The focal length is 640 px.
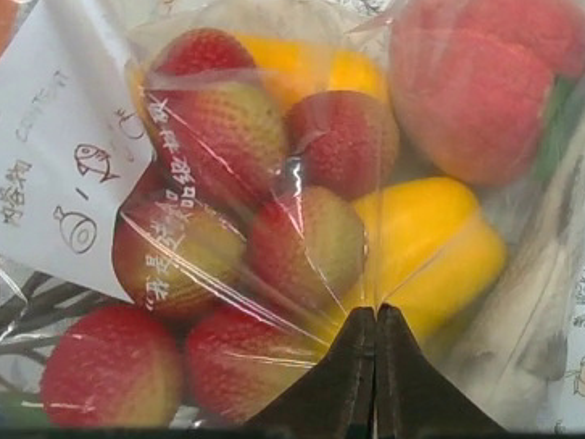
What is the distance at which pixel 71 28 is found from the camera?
176mm

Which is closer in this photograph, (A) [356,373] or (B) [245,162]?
(A) [356,373]

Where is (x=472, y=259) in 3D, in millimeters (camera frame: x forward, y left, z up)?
(200, -59, -13)

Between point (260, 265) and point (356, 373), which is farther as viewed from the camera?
point (260, 265)

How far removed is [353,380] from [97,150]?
0.100m

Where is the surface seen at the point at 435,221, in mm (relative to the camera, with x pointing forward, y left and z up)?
(197, -45, -1)

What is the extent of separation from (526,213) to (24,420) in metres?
0.167

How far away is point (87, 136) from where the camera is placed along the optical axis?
16.7 cm

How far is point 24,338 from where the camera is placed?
0.568 ft

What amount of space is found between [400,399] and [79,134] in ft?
0.375

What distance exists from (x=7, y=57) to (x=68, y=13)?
0.020m

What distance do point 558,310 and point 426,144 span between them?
9.6 centimetres

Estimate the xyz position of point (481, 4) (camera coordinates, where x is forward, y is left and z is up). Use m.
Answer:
(0.199, -0.061, 0.069)

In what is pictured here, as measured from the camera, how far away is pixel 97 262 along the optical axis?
16.4 centimetres

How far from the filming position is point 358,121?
202 mm

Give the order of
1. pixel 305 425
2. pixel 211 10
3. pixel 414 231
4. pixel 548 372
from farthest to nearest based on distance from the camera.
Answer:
pixel 211 10 > pixel 548 372 > pixel 414 231 > pixel 305 425

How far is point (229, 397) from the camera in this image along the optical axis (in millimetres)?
165

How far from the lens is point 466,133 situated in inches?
7.78

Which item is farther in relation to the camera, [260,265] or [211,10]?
[211,10]

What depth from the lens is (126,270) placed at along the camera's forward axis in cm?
16.5

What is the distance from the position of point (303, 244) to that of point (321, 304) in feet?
0.055

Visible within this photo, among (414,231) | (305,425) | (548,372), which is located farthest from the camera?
(548,372)

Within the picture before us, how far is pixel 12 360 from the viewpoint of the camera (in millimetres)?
174
